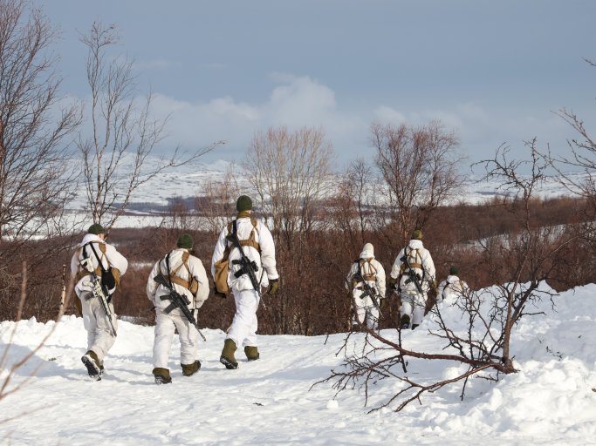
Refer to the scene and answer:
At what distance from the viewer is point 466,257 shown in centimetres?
3590

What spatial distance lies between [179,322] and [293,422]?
2853 mm

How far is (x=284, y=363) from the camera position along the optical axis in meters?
7.41

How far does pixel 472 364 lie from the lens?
4.91 metres

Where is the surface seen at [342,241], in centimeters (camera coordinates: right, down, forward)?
(290, 122, 3706)

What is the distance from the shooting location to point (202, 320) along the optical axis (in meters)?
35.9

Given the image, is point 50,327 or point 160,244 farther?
point 160,244

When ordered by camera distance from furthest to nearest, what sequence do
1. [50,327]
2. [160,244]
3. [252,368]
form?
[160,244]
[50,327]
[252,368]

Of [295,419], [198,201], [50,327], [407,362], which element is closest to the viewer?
[295,419]

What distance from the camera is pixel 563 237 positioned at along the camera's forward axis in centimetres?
585

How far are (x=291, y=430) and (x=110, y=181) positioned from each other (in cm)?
1005

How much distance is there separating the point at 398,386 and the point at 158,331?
3.18 metres

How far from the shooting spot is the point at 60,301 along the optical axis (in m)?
16.0

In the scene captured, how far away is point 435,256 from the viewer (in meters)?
35.3

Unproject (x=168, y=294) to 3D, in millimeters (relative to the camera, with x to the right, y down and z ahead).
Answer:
(-1622, 904, 7112)

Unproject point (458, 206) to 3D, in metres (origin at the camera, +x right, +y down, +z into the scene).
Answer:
(10.46, -1.11, 37.06)

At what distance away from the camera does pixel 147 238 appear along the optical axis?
51.9 feet

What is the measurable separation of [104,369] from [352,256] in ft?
93.6

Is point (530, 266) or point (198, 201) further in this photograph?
point (198, 201)

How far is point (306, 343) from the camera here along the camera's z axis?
902cm

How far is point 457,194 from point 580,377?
31.2m

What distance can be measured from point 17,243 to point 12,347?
4.87 meters

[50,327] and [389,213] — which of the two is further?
[389,213]
